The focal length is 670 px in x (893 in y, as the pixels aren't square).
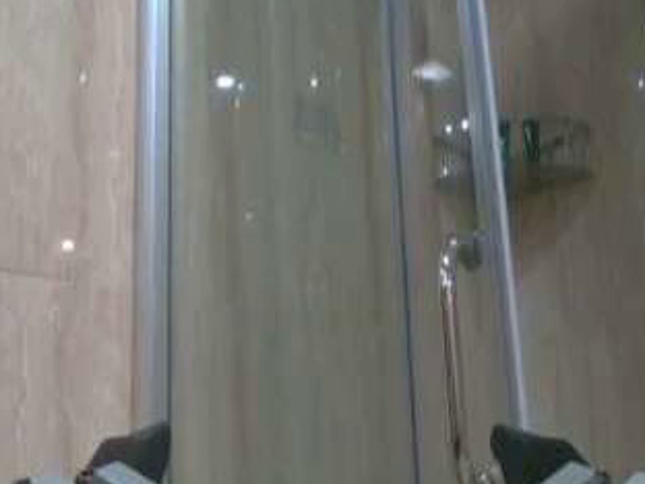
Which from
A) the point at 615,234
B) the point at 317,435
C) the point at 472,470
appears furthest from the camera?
the point at 615,234

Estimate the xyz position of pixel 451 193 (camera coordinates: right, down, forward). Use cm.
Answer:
(10.6, -3.1, 55.5)

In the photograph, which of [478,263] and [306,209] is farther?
[306,209]

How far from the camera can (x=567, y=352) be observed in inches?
49.66

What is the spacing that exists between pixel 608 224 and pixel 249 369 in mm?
791

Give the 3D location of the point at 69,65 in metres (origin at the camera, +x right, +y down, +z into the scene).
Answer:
(-0.312, -0.164, 0.812)

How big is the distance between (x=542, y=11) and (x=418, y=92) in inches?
34.16

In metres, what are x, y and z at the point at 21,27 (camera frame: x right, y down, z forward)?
(-0.355, -0.190, 0.775)

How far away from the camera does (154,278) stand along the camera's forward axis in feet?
2.717

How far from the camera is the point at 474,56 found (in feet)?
1.827

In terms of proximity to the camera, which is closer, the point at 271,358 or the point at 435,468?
the point at 435,468

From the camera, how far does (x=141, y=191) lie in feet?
2.791

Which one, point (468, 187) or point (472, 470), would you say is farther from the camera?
point (468, 187)

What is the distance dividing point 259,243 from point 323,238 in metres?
0.102

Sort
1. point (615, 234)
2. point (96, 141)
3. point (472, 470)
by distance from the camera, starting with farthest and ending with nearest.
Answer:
point (615, 234) → point (96, 141) → point (472, 470)

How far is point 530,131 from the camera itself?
1.345 m

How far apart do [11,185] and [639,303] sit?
0.998m

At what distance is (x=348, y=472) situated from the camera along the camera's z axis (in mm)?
599

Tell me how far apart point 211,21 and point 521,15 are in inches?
29.78

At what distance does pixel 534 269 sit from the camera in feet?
4.341

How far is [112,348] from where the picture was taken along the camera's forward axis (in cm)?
79.6

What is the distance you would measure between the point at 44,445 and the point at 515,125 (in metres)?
0.948

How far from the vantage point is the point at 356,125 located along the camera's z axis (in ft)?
2.131
